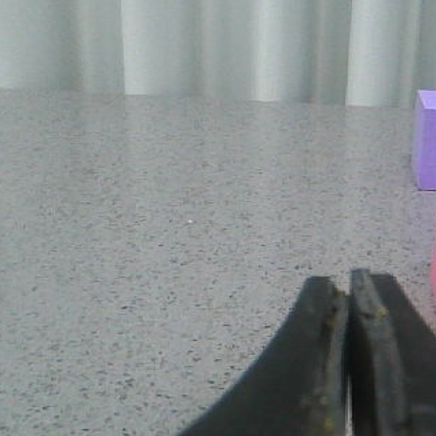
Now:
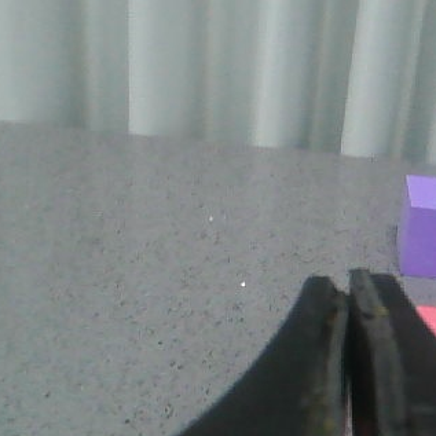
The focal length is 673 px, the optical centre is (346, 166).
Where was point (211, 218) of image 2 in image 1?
[212, 152]
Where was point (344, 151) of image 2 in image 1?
[350, 99]
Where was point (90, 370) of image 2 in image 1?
[83, 267]
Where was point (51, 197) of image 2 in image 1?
[42, 141]
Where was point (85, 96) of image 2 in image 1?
[79, 63]
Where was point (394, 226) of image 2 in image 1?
[407, 153]
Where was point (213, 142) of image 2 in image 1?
[213, 100]
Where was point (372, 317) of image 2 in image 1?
on the gripper
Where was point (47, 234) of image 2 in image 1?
[37, 167]
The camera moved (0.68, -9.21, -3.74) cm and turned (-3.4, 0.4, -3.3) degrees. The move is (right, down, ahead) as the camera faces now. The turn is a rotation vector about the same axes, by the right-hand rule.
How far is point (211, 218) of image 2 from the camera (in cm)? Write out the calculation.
Same point in image 1: (212, 152)
Lens distortion: small
Without the rotation = (212, 152) rotated by (3.4, -0.4, 3.3) degrees = (209, 104)
Shift in y = 104 - 218 = -114 px
Pixels from centre = 104 - 166 = -62 px
Depth = (focal length * move down - pixels from centre * move ahead) / shift = (673 * (-9.21) - (-62) * (-3.74)) / (-114) = (-6198.33 - 231.88) / (-114) = -6430.21 / (-114) = 56.4 cm
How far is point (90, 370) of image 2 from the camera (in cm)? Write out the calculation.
Same point in image 1: (83, 267)
Lens distortion: small
Without the rotation = (83, 267) rotated by (3.4, -0.4, 3.3) degrees = (75, 211)
Shift in y = 211 - 370 = -159 px
Pixels from centre = 211 - 166 = 45 px
Depth = (focal length * move down - pixels from centre * move ahead) / shift = (673 * (-9.21) - 45 * (-3.74)) / (-159) = (-6198.33 - (-168.3)) / (-159) = -6030.03 / (-159) = 37.9 cm
